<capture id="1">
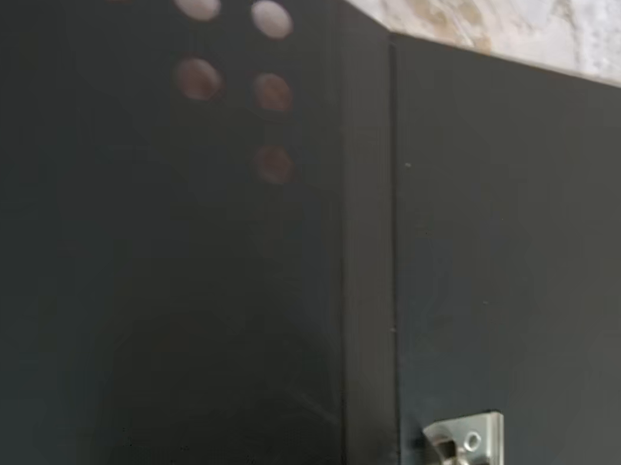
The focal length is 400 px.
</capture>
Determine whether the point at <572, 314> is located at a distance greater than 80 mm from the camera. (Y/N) Y
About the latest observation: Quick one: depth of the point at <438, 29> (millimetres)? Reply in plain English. 116 mm, roughly.
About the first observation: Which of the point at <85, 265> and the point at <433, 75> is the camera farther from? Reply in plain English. The point at <433, 75> is further.
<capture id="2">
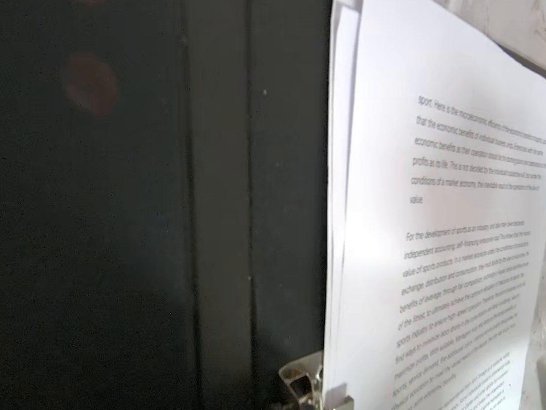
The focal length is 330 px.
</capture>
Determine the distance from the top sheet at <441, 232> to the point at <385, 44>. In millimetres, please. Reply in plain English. That's roughly 74 mm.
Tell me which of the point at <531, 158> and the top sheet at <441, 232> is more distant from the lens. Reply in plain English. Farther: the point at <531, 158>
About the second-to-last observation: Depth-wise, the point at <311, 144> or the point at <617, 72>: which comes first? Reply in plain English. Pretty sure it's the point at <311, 144>.
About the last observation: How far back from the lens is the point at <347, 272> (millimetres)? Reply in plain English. Depth: 102 mm.
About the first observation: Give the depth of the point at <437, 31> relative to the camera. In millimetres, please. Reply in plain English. 116 mm, roughly.
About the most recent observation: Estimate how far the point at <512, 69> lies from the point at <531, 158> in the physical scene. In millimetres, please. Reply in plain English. That's roughly 61 mm.
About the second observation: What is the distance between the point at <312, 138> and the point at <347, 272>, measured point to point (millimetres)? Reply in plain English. Roughly 40 mm.
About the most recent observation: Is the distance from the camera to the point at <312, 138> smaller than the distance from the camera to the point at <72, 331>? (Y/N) N
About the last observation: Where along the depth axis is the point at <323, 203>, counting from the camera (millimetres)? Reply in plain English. Estimated at 94 mm.
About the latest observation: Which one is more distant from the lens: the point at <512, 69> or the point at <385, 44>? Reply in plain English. Farther: the point at <512, 69>
